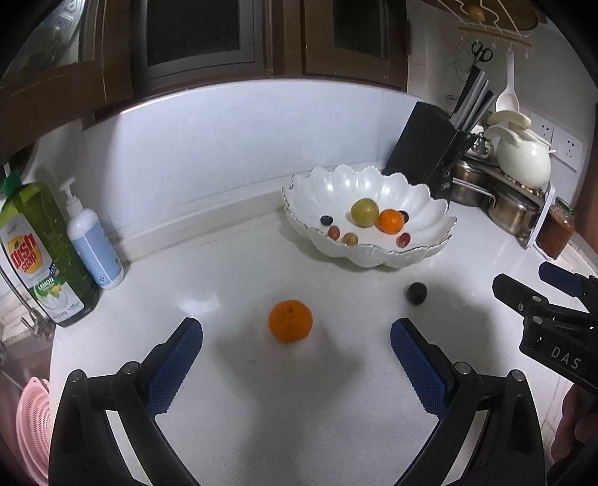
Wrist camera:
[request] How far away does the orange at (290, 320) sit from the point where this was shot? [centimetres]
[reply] 21.8
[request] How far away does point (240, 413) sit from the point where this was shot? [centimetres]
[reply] 17.2
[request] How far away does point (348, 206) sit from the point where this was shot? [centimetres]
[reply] 43.4
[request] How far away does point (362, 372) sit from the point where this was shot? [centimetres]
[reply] 20.4
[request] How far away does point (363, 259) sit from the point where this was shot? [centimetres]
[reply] 27.0
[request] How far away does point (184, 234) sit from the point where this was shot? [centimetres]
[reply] 37.1
